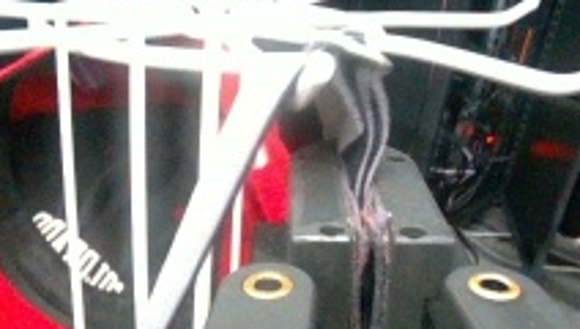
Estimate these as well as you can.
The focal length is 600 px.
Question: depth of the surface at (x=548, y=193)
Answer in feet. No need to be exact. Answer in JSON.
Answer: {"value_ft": 5}

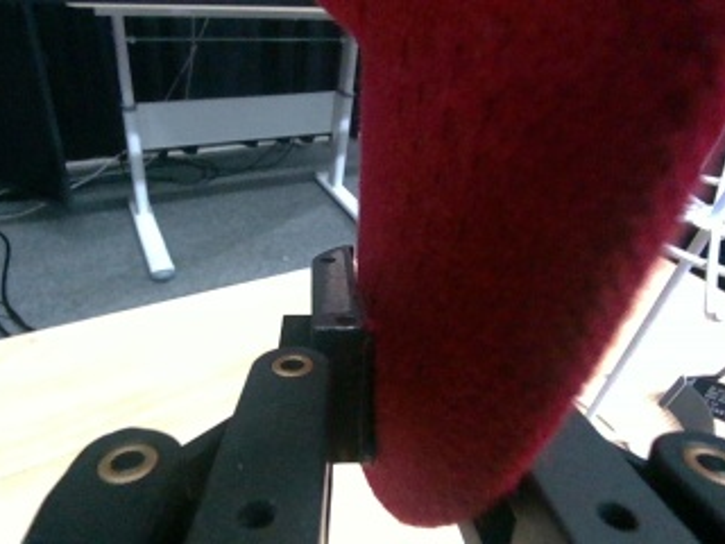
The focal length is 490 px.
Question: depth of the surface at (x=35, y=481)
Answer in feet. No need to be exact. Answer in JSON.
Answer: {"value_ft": 1}

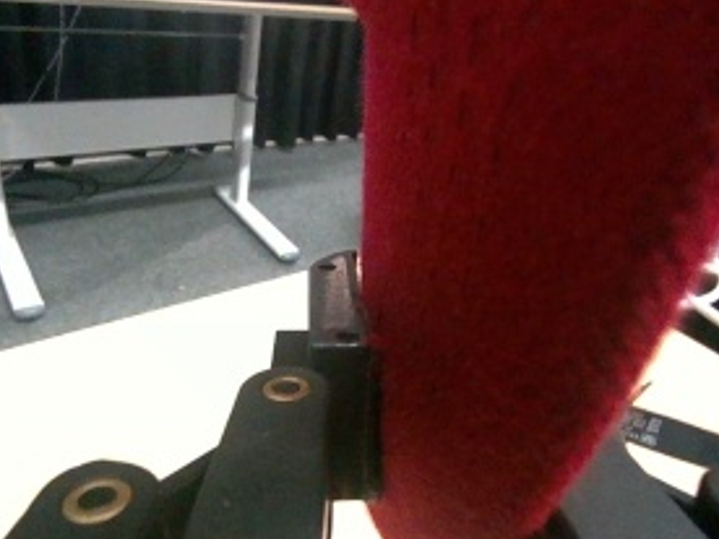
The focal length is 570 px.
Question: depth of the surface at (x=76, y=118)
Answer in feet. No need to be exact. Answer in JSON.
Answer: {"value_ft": 5}

